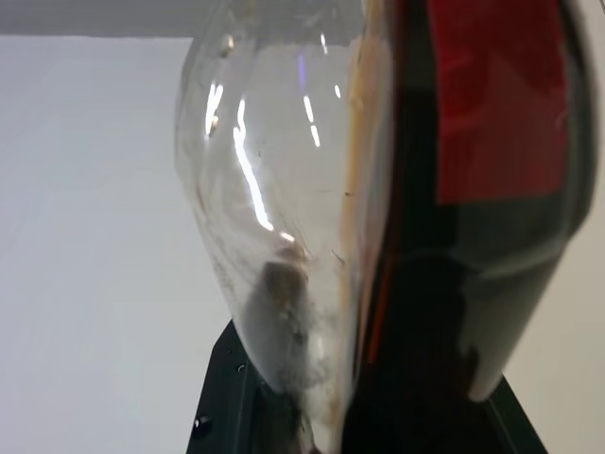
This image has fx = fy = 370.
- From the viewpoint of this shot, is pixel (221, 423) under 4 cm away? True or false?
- false
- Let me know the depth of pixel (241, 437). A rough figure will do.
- approx. 6 cm
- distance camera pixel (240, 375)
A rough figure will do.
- approx. 7 cm
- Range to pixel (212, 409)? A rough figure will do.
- approx. 6 cm
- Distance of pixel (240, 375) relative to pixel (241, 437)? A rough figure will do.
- approx. 1 cm
